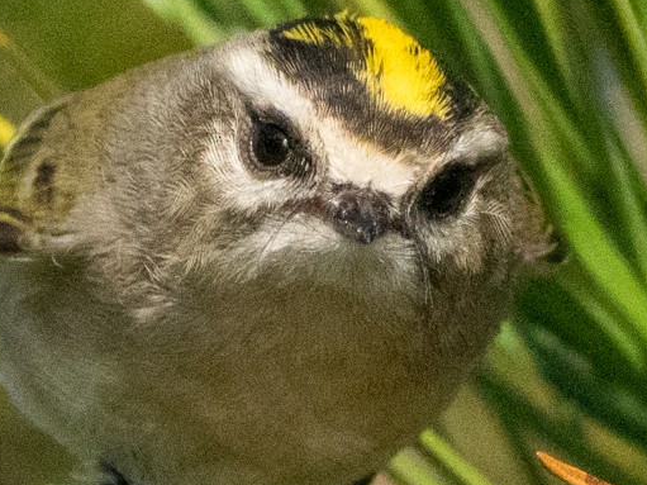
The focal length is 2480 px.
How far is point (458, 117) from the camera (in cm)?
22.2
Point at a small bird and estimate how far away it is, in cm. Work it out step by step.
Position in the image: (248, 274)
Edges: (51, 432), (471, 91)
Span in the image = √((471 − 51)² + (432 − 91)²) = 541 px
Physical span ≈ 4.9 cm
Distance = focal length × physical span / span in the image = 2480 × 4.9 / 541 = 22.5 cm
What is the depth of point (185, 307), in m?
0.23
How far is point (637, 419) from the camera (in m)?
0.18
